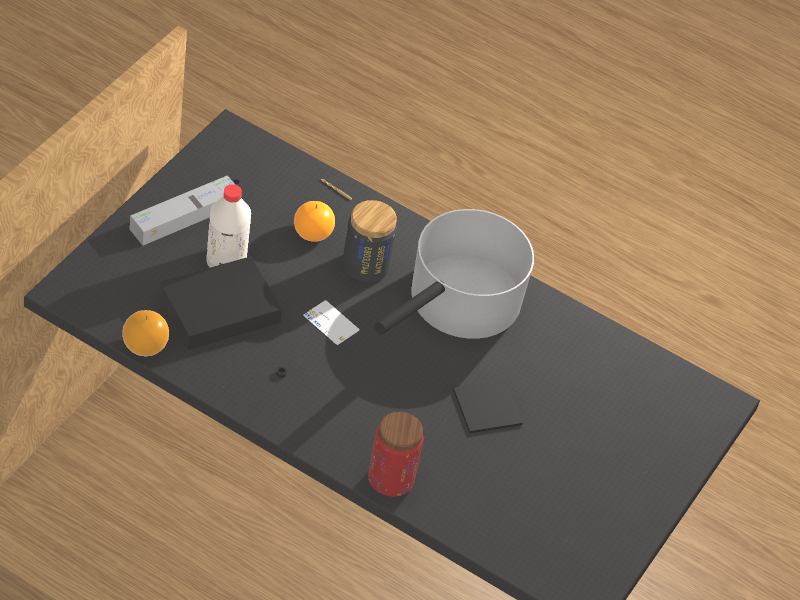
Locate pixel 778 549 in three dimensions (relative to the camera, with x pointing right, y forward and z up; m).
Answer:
(0.760, 4.336, -0.501)

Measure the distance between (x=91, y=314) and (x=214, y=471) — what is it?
748 millimetres

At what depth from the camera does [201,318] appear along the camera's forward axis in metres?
3.605

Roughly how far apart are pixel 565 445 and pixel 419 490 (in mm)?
269

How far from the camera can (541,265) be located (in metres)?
4.768

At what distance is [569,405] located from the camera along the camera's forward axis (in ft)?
11.902

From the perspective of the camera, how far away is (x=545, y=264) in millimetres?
4772

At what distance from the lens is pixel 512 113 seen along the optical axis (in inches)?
199.92

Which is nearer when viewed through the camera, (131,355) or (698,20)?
(131,355)

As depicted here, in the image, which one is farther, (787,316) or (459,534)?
(787,316)

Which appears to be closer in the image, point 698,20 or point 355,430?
point 355,430

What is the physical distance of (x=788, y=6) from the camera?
5.462 m

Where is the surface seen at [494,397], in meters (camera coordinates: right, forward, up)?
(0.158, 3.611, -0.163)

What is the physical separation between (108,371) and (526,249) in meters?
1.084

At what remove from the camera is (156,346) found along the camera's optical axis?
3547 mm

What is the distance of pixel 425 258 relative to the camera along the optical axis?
3.773 m

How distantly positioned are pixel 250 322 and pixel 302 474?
2.475 ft

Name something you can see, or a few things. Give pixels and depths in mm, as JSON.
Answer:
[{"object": "bottle", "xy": [228, 228], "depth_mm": 3637}, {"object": "jar", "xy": [396, 454], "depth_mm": 3369}]
